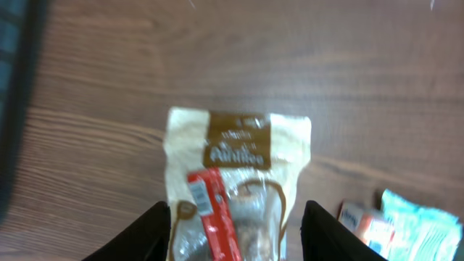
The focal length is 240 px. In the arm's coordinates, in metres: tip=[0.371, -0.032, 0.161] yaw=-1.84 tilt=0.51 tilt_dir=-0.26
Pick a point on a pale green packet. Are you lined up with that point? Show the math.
Pale green packet: at (428, 227)
Going straight down, the gripper lands at: (232, 171)
Offset right in the picture ≈ 0.195 m
Offset up in the picture ≈ -0.054 m
Picture right, in the arm's axes = (cos(yaw), sin(yaw)) = (cos(-1.84), sin(-1.84)) = (-0.266, -0.964)
Picture up, in the arm's axes = (-sin(yaw), cos(yaw)) = (0.964, -0.266)
Move = offset right * picture right + offset up * picture up = 0.195 * (-0.266, -0.964) + (-0.054) * (0.964, -0.266) = (-0.104, -0.174) m
Target = tip + move = (0.371, -0.032) + (-0.104, -0.174) = (0.267, -0.206) m
Length of the move = sqrt((-0.104)^2 + (-0.174)^2) = 0.203 m
Lined up (within 0.02 m)? 0.203 >= 0.02, so no
